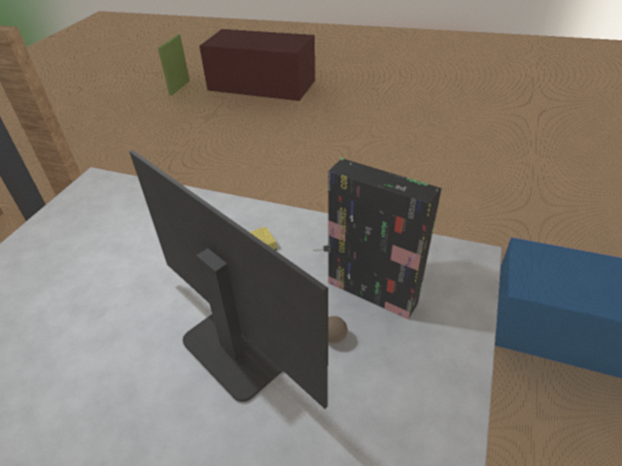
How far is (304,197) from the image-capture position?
2882mm

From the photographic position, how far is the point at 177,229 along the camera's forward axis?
2.885 feet

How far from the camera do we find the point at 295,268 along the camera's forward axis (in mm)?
618

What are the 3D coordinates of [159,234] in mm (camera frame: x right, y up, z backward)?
(-327, -3, -979)

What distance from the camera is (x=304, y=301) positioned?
0.643m

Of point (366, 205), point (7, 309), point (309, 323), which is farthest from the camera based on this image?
point (7, 309)

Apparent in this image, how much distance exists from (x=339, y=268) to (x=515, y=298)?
1.091 metres

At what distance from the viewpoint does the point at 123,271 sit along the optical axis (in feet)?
3.789

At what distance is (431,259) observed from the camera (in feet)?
3.821

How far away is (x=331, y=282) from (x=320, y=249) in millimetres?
121

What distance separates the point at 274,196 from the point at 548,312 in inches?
64.55

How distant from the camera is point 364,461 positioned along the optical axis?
80.7cm

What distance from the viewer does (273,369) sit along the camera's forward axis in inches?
36.63

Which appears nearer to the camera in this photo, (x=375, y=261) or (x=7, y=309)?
(x=375, y=261)

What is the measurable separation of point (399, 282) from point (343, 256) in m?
0.133

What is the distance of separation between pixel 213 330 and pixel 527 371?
1.512 meters

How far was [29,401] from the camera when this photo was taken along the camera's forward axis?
2.924 ft

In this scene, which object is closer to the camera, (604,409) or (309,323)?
(309,323)

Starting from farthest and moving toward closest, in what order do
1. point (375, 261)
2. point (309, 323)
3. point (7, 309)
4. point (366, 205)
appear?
point (7, 309) → point (375, 261) → point (366, 205) → point (309, 323)

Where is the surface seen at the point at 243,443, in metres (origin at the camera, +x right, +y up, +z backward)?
(-0.122, -0.381, -0.830)

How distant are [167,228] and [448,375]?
0.629 metres

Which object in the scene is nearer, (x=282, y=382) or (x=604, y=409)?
(x=282, y=382)

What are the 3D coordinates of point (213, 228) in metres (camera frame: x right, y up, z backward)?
(-0.160, 0.007, -0.747)
